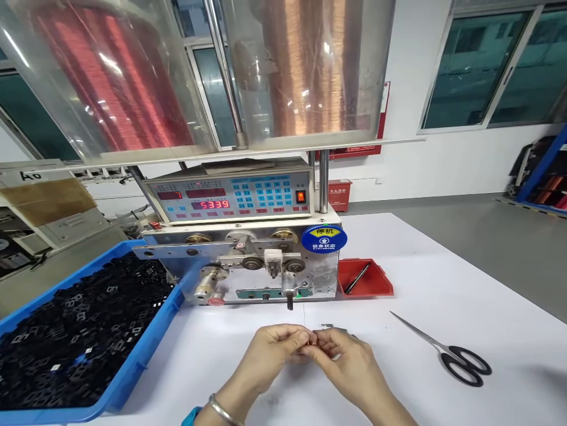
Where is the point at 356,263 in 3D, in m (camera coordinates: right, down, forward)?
(0.209, 0.191, 0.526)

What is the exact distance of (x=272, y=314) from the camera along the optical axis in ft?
1.48

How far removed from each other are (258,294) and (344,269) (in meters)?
0.25

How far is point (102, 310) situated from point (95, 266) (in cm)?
28.2

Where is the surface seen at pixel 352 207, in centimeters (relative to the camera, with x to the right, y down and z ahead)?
(94.0, -10.7, 253.8)

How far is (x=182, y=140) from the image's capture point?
35.6 cm

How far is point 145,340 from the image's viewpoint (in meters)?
0.34

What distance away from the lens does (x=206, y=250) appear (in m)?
0.31

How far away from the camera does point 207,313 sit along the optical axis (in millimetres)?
458

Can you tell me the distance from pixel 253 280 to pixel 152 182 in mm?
322

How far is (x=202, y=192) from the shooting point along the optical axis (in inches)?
16.63

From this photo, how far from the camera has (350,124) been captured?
0.30 meters

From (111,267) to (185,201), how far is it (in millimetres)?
594

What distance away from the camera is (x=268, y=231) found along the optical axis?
0.34m

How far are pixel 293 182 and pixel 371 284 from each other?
43.3 centimetres

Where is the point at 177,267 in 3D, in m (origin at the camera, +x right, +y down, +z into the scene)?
(-0.324, 0.218, 0.553)

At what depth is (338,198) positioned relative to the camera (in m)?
2.39

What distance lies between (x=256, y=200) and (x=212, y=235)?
125mm
